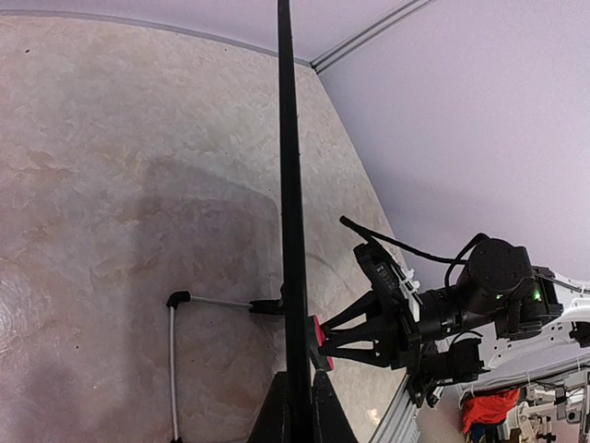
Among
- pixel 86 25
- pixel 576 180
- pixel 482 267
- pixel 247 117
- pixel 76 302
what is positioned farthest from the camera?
pixel 576 180

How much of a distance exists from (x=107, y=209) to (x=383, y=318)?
29.0cm

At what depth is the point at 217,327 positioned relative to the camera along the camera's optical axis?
1.042ft

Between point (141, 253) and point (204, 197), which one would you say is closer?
point (141, 253)

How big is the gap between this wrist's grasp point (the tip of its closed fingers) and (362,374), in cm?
43.7

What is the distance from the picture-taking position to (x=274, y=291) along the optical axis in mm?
399

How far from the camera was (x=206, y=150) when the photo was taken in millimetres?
393

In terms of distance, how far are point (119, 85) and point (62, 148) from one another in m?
0.12

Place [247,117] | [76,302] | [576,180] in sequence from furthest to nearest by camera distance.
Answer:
1. [576,180]
2. [247,117]
3. [76,302]

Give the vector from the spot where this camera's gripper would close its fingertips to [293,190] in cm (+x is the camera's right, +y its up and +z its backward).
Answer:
(-0.2, 6.0, -0.5)

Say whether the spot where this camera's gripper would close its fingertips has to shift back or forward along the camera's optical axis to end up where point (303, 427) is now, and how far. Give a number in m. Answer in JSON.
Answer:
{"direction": "back", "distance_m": 0.023}

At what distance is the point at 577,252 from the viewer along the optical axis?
552mm

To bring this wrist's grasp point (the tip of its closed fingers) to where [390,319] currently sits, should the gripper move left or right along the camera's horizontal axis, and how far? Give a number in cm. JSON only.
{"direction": "right", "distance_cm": 9.4}

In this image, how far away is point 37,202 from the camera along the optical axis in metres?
0.22

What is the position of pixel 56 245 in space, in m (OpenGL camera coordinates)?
(-0.199, -0.020, -0.221)

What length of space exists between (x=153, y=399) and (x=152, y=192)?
0.662ft

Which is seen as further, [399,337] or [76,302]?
[399,337]

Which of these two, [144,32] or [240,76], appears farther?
[240,76]

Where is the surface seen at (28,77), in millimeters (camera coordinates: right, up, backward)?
(-272, 146, -228)

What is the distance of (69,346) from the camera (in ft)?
0.66

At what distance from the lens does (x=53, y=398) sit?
0.17 m

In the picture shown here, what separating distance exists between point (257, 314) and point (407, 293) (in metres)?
0.17

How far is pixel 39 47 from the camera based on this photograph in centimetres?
24.2

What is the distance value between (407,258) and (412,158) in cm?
25.8

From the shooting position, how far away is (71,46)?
276 mm

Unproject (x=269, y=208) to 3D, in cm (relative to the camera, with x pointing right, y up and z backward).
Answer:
(-3.6, 1.9, -44.9)

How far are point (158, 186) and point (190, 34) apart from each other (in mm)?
304
